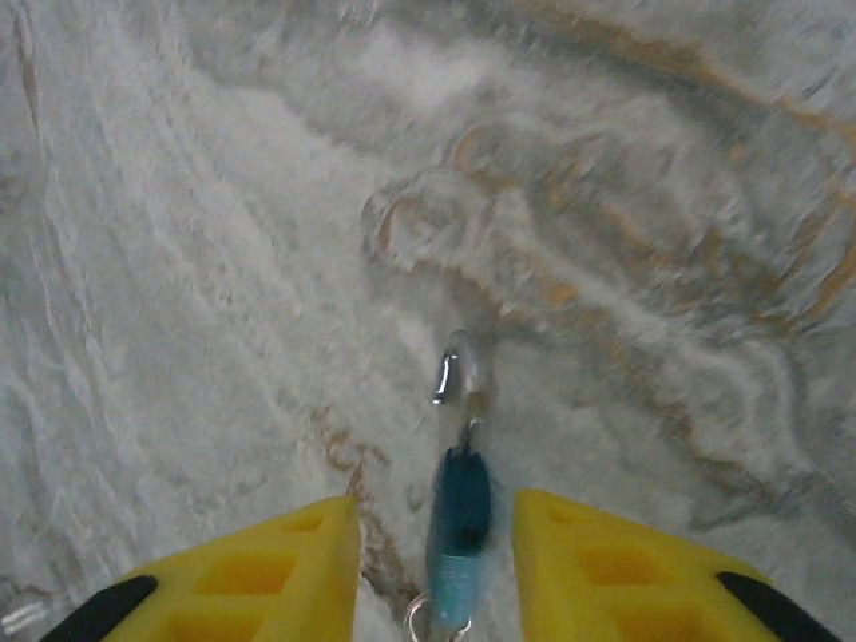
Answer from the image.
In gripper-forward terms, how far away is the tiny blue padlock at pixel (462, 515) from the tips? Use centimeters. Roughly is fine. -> About 1 centimeter, forward only.
